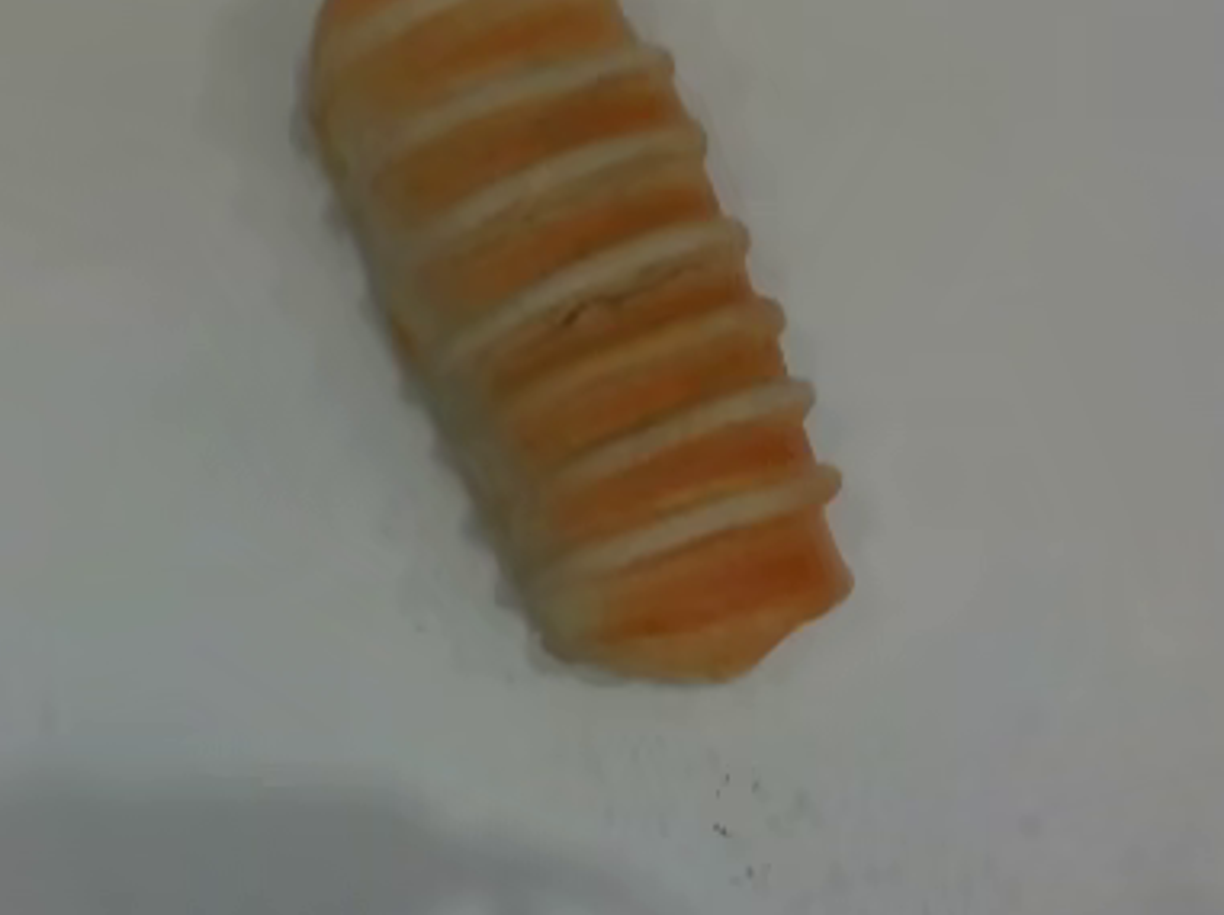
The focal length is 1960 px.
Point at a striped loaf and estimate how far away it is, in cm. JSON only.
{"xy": [509, 139], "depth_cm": 31.2}
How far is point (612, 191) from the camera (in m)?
0.315
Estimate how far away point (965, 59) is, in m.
0.384
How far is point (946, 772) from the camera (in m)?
0.364
